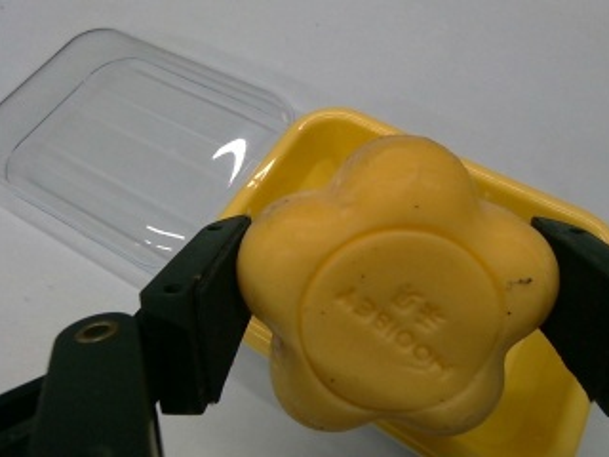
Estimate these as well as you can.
Query: Do you know how wide the yellow flower-shaped soap bar is?
Result: I'd say 5.3 centimetres.
Query: Quick one: depth of the yellow dish?
Result: The yellow dish sits about 12.4 centimetres away.
